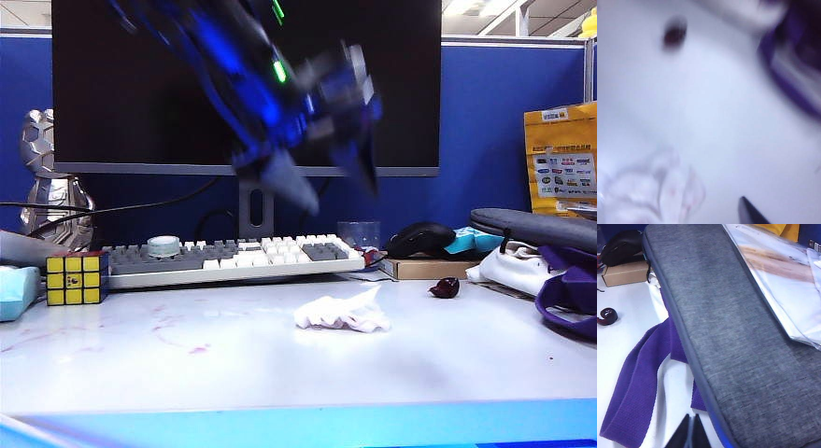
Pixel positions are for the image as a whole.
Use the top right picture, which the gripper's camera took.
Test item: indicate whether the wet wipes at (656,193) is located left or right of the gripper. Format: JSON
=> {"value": "left"}
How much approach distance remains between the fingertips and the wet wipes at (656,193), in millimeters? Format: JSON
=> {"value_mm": 76}
